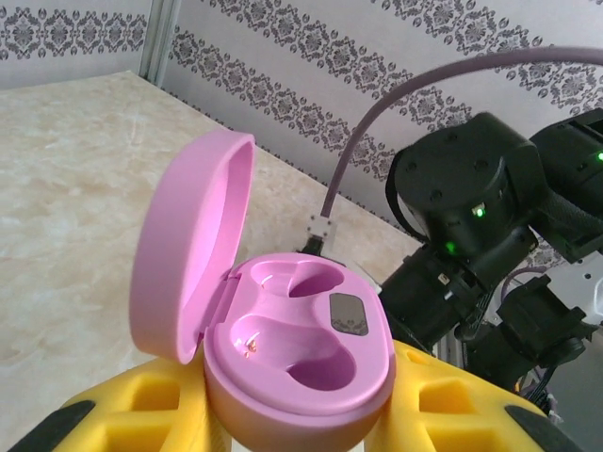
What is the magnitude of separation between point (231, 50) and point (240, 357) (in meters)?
0.777

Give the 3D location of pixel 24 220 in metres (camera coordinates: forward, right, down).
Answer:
(0.372, -0.275, -0.008)

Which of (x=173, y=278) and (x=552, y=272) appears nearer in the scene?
(x=173, y=278)

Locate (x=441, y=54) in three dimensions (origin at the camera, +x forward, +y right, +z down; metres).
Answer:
(0.624, 0.248, -0.297)

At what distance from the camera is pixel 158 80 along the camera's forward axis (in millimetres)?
802

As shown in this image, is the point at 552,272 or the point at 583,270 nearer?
the point at 583,270

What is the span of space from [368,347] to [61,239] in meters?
0.392

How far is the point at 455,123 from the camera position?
2.189 ft

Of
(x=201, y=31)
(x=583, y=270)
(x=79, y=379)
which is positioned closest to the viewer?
(x=79, y=379)

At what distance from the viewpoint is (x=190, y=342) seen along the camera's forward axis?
0.234ft

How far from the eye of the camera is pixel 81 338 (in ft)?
1.016

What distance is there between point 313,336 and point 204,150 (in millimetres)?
44

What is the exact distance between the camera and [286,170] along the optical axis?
701 millimetres

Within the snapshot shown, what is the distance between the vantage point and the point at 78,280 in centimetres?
34.9

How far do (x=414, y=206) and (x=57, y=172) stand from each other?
430mm

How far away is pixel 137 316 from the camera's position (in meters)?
0.060

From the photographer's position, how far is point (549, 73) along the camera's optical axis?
0.592m

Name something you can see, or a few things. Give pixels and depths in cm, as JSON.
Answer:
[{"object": "charging case", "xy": [302, 367], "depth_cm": 7.7}]
